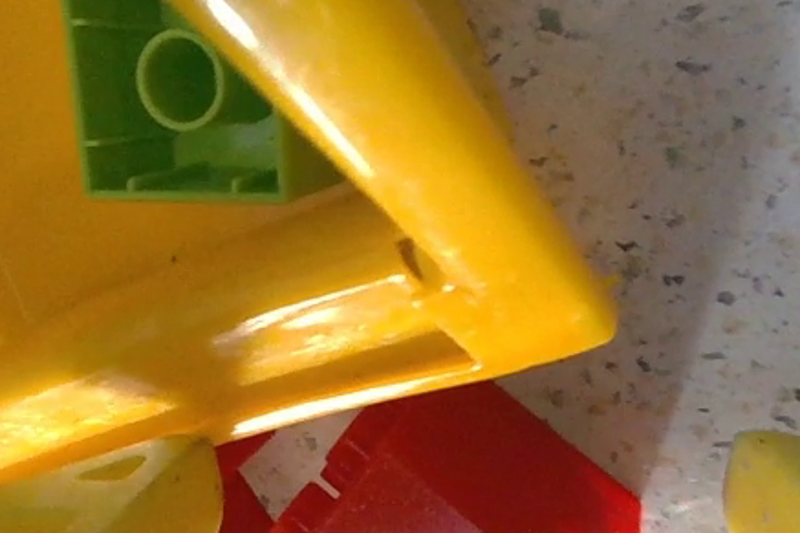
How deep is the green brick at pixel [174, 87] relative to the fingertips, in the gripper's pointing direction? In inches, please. 1.0 inches
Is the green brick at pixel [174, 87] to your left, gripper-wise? Yes
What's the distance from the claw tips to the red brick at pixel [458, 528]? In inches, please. 0.3 inches
